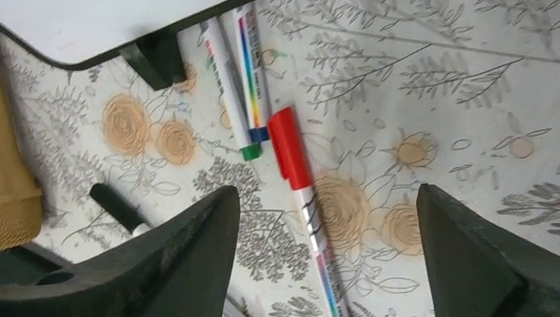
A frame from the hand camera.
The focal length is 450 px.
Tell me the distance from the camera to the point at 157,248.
about 9.5cm
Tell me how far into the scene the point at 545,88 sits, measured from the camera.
about 17.7cm
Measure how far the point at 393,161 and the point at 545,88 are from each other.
about 7.4cm
